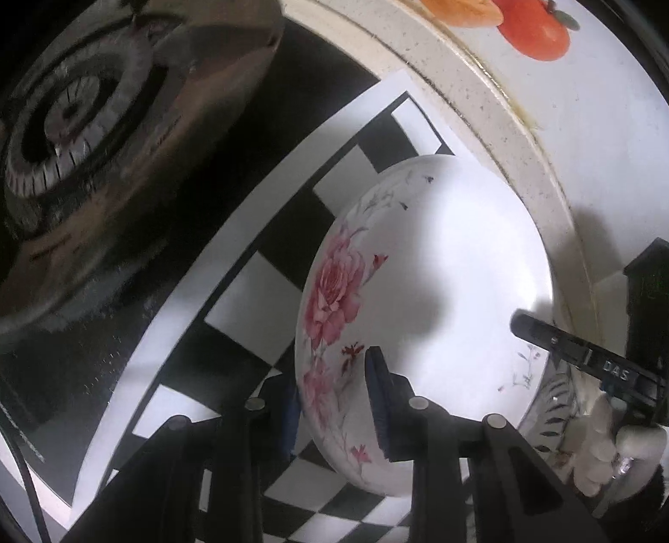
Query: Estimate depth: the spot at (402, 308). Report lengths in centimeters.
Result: 13.0cm
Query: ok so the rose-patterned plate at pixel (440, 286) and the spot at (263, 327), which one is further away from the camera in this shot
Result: the rose-patterned plate at pixel (440, 286)
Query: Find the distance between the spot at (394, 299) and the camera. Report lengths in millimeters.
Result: 127mm
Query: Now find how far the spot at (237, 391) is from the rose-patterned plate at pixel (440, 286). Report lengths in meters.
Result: 0.119m
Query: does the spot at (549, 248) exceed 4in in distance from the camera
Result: yes
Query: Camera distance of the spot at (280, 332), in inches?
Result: 4.5in
